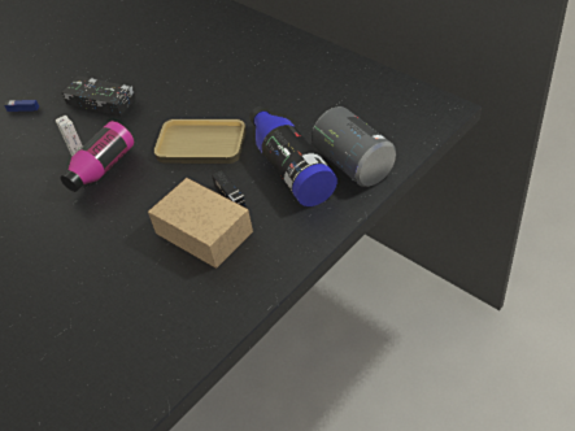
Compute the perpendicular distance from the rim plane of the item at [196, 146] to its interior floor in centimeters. 0.9
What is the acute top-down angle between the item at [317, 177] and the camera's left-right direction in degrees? 63
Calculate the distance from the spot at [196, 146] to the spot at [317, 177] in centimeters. 23.6
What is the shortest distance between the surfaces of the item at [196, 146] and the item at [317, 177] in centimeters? 1.6
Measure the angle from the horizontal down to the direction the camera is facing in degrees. 47
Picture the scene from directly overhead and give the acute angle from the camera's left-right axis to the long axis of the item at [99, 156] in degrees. 60
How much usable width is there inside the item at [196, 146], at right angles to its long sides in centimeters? 7.8
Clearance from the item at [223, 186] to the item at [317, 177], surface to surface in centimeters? 6.1
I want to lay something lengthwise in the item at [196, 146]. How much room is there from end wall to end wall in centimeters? 12.3
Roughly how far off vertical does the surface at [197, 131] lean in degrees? 88
